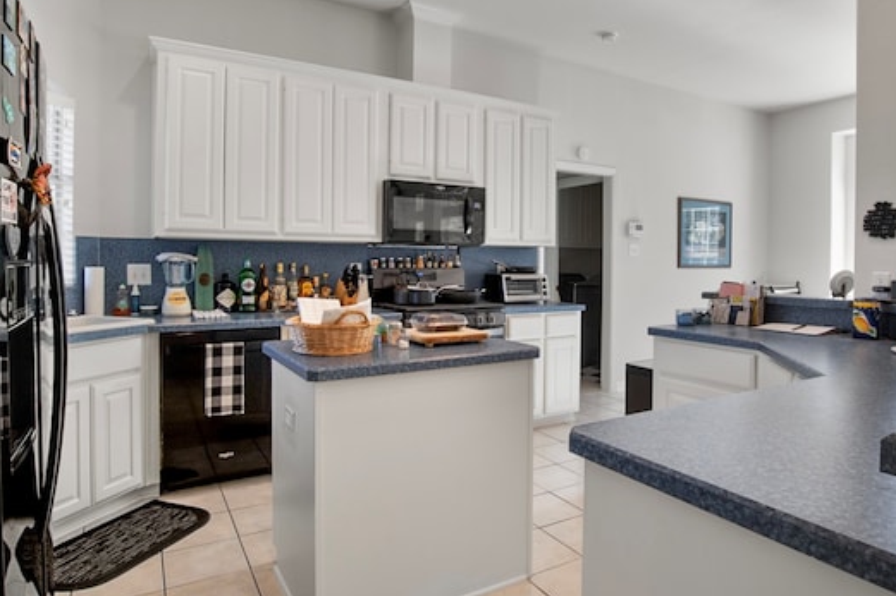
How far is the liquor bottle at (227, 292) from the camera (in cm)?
372.1
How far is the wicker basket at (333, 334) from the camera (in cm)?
203.9
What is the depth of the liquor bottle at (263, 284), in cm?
381.8
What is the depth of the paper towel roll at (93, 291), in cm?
328.7
